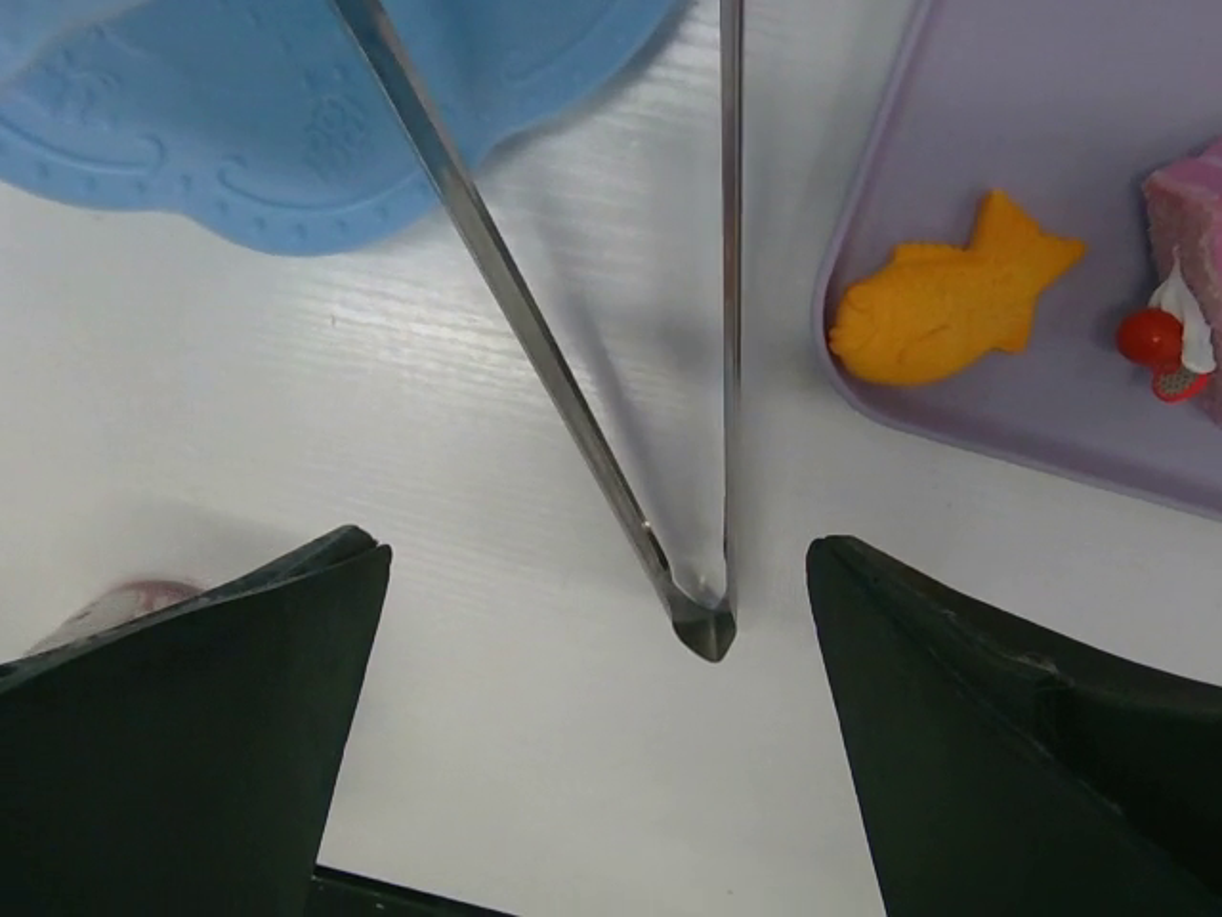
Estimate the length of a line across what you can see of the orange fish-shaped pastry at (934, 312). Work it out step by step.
True size ≈ 6.0 cm
Endpoints: (844, 365), (1060, 239)
Size in pixels = √((1060 - 844)² + (365 - 239)²) = 250 px
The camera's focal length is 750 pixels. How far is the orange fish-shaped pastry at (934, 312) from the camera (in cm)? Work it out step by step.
Depth = focal length · true size / size in pixels = 750 · 6.0 / 250 = 18.0 cm
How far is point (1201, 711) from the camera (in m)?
0.057
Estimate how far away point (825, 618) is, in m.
0.138
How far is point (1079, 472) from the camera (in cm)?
21.1
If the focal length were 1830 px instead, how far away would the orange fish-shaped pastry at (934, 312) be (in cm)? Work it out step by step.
Depth = focal length · true size / size in pixels = 1830 · 6.0 / 250 = 43.9 cm
